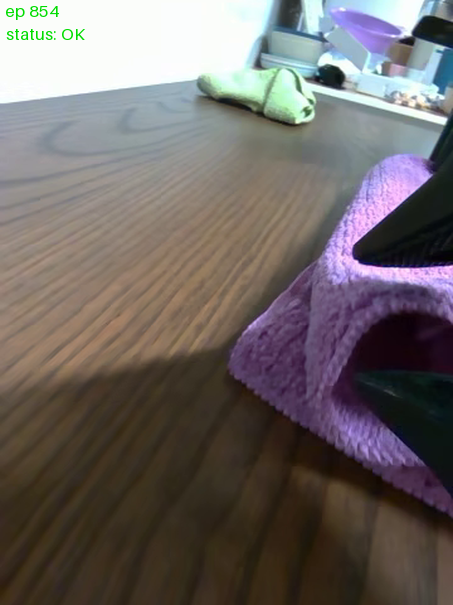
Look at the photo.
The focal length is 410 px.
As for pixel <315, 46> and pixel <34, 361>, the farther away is pixel <315, 46>.
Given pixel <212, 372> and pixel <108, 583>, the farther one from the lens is pixel <212, 372>.
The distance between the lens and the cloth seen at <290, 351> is 13.9 cm.
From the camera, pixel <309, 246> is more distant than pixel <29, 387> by 12.5 cm.
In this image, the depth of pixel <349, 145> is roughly 55.4 cm.
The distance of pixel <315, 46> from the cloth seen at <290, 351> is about 136.3 cm.
